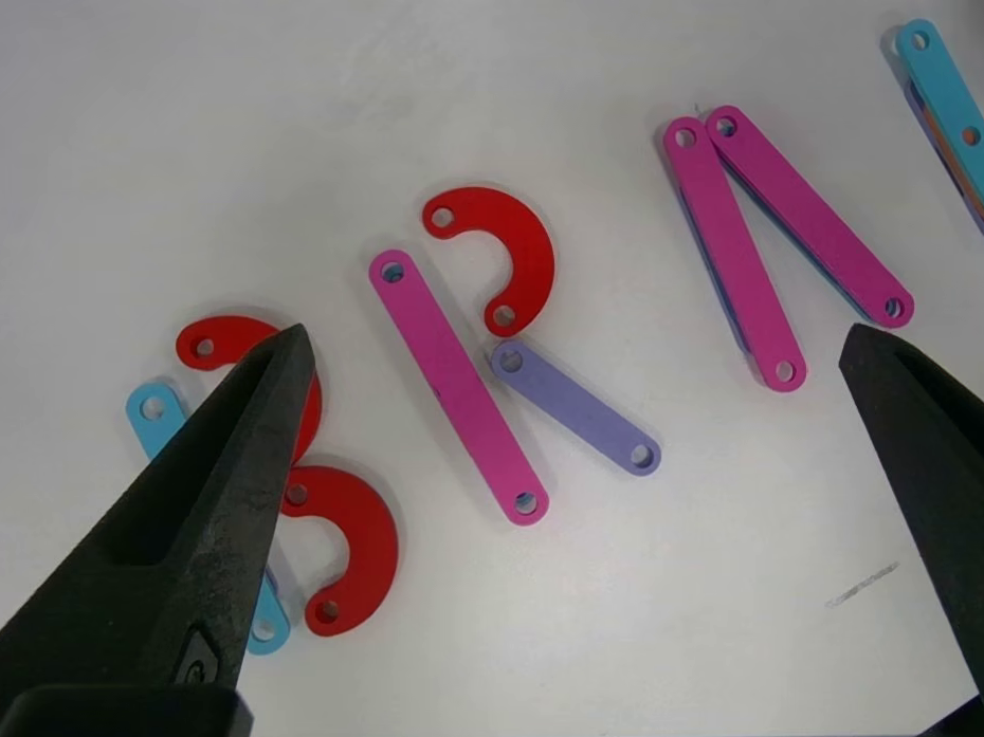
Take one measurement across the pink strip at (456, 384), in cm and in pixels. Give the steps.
Actual span: about 13.1 cm
Endpoints: (382, 254), (535, 522)
Span in pixels = sqrt((535 - 382)^2 + (522 - 254)^2) = 309 px
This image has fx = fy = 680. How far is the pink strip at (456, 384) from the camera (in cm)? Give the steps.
Distance = focal length * actual span / span in pixels = 680 * 13.1 / 309 = 28.8 cm
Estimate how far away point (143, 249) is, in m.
0.29
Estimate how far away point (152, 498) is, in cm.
8.3
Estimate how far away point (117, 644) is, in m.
0.07
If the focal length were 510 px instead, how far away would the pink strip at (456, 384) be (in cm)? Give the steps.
Distance = focal length * actual span / span in pixels = 510 * 13.1 / 309 = 21.6 cm
